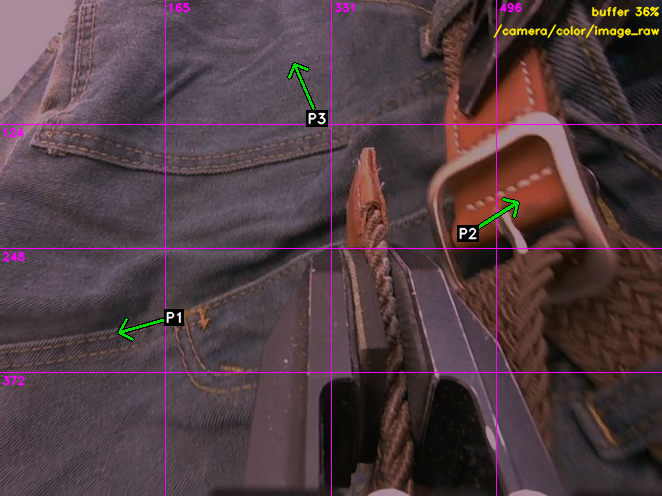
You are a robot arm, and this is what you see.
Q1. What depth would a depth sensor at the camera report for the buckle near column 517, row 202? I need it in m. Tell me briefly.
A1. In camera coordinates, the buckle near column 517, row 202 has a depth of 0.103 m.

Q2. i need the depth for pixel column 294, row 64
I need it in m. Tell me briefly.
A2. The z-distance from the camera to pixel column 294, row 64 is 0.207 m.

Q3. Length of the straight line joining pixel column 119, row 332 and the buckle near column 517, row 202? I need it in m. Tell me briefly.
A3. distance from pixel column 119, row 332 to the buckle near column 517, row 202 is roughly 0.152 m

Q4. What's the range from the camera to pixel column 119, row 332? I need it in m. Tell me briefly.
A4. The range from the camera to pixel column 119, row 332 is 0.163 m.

